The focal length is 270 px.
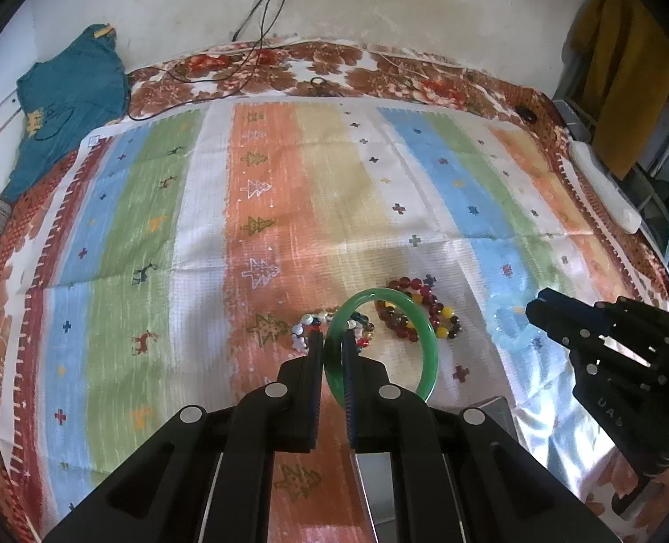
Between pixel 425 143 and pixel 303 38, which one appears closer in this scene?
pixel 425 143

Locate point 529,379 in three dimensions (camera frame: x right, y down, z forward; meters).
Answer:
(0.240, 0.133, 0.254)

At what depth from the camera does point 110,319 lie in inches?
9.05

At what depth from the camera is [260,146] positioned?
0.404 metres

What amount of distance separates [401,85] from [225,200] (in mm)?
611

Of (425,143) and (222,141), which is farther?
(425,143)

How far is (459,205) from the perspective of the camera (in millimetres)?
393

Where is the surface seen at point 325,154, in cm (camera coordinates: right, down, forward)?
(-1.4, -18.8, 41.2)

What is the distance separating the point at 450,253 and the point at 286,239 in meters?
0.210

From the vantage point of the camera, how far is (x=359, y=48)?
63.1 cm

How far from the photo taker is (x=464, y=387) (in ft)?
0.825

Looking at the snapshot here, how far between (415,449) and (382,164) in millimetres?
428

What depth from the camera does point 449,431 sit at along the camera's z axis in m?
0.062

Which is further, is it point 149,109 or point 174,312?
point 149,109

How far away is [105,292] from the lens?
9.57 inches

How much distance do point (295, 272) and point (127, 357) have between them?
212 mm

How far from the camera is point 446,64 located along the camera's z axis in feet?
2.277
